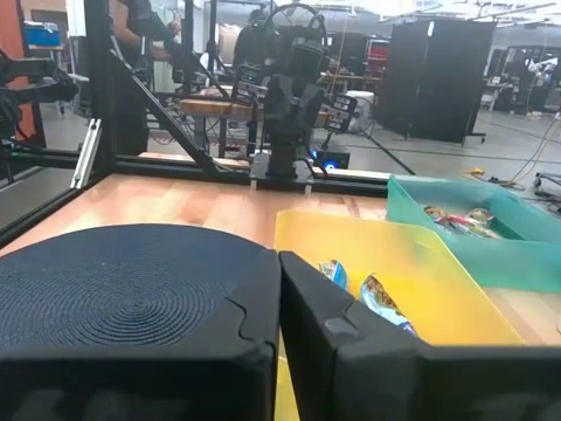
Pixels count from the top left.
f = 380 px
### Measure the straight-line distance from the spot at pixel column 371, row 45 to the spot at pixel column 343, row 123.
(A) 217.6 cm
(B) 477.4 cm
B

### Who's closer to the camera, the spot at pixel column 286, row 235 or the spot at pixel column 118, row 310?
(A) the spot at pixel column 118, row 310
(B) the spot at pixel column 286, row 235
A

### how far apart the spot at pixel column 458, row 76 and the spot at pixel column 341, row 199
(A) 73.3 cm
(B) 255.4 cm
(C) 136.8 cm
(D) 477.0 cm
D

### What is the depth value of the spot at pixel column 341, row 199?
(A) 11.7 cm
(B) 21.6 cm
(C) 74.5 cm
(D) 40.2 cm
C

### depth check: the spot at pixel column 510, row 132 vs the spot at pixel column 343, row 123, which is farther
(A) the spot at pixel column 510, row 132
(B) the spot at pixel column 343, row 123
A

